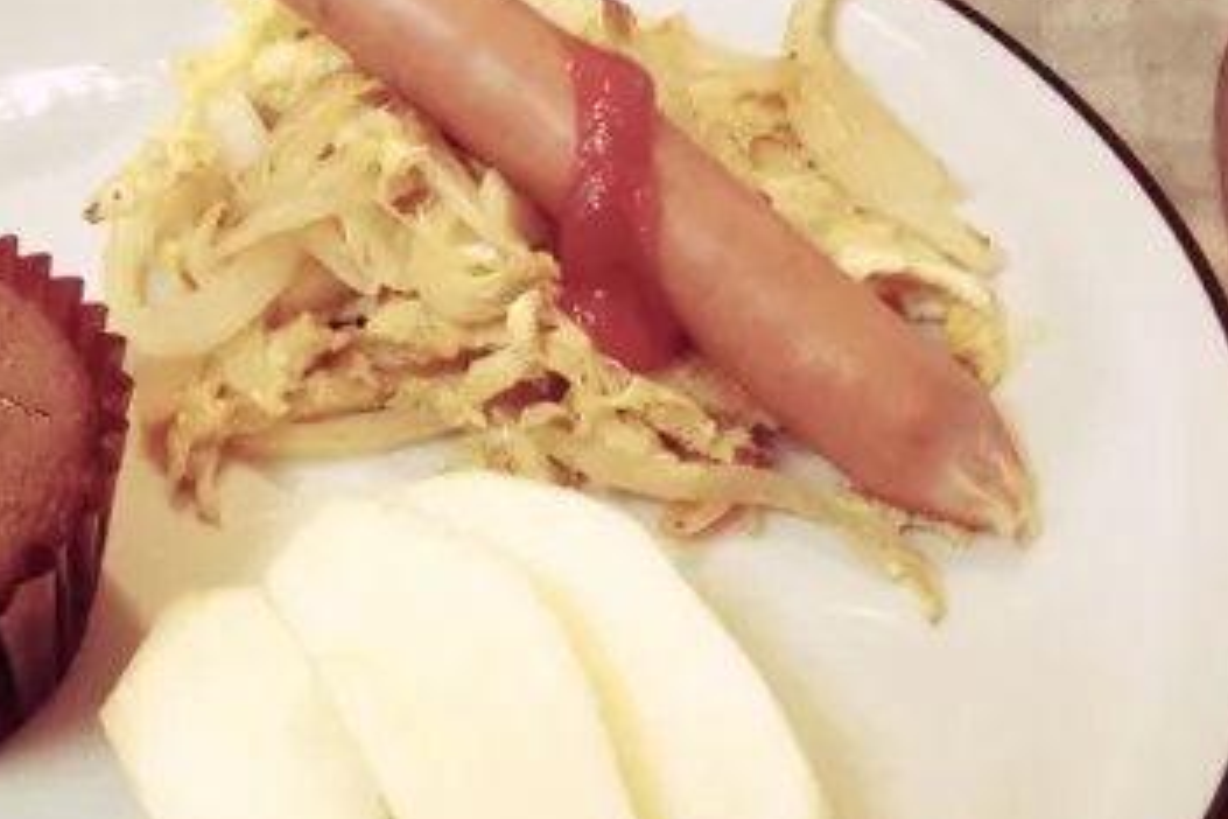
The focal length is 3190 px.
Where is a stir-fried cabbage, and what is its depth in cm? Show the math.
Location: (456, 267)
Opposite edges: (106, 260), (988, 274)
Apparent size = sqrt((988 - 106)^2 + (274 - 260)^2) = 882 px
Actual size ≈ 11.5 cm
Depth = focal length * actual size / apparent size = 3190 * 11.5 / 882 = 41.6 cm
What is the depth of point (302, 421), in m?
0.410
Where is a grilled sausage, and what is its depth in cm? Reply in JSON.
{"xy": [690, 197], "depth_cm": 39.8}
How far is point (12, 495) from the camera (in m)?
0.367
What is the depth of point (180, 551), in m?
0.400
